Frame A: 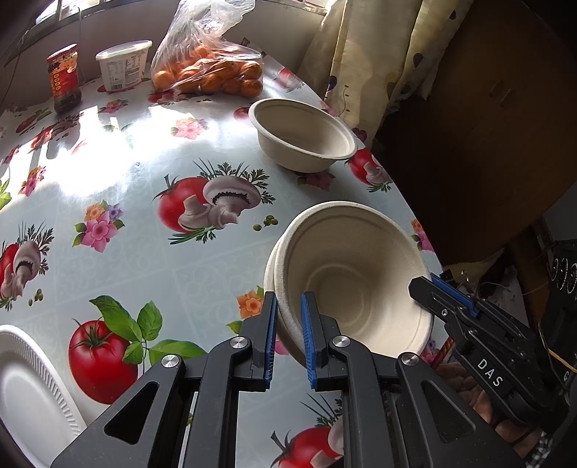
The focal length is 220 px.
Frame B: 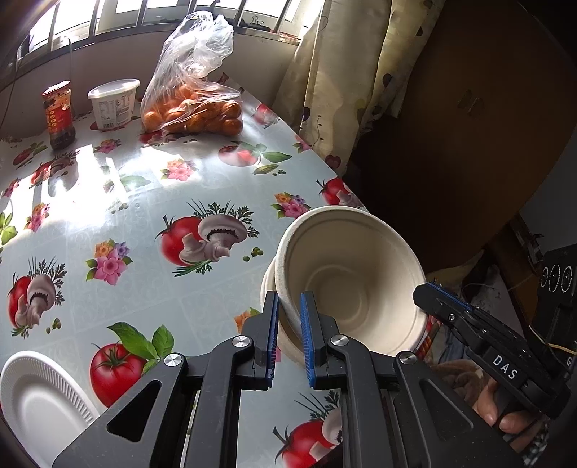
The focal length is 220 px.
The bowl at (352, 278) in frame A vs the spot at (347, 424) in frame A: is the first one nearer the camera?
nope
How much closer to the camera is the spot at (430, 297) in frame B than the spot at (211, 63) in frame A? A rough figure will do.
13 centimeters
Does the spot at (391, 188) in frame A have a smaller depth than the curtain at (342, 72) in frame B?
yep
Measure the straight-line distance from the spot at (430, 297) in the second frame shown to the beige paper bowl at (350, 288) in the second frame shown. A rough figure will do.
7 centimeters
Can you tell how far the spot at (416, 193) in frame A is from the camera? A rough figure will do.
83 centimeters
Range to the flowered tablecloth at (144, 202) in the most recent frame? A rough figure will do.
24 centimeters
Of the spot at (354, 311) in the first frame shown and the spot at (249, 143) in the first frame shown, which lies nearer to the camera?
the spot at (354, 311) in the first frame shown
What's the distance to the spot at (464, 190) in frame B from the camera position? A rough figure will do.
64 centimeters
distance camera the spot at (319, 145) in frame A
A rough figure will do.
28 centimeters
